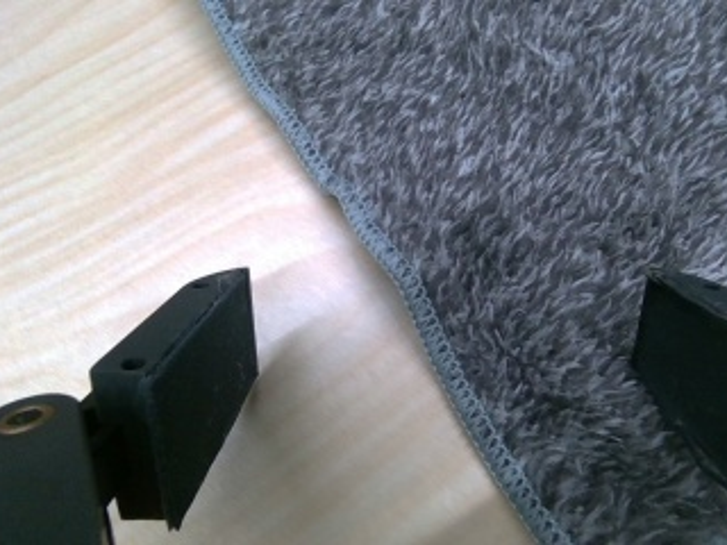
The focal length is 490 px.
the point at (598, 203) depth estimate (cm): 10
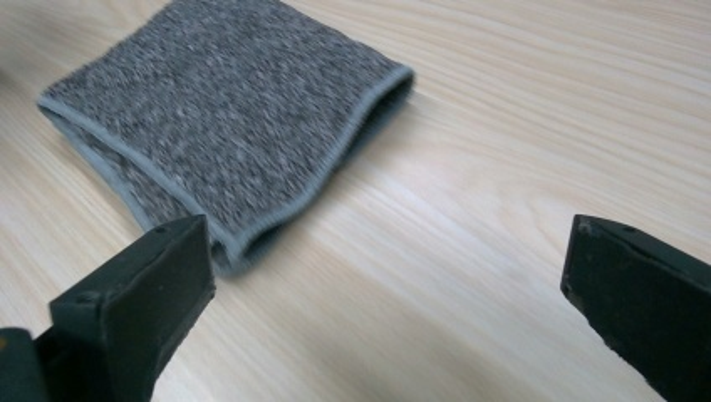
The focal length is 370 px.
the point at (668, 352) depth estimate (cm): 6
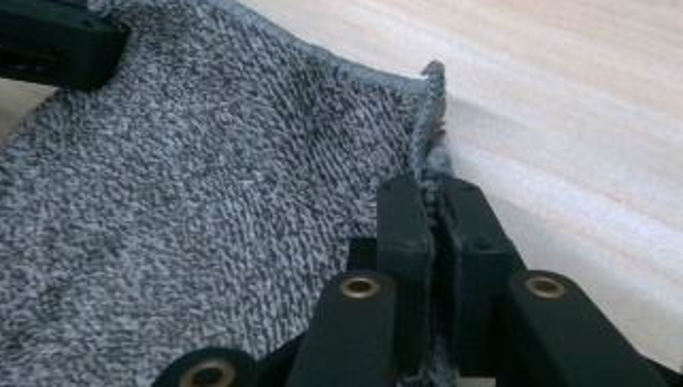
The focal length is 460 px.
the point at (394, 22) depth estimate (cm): 14
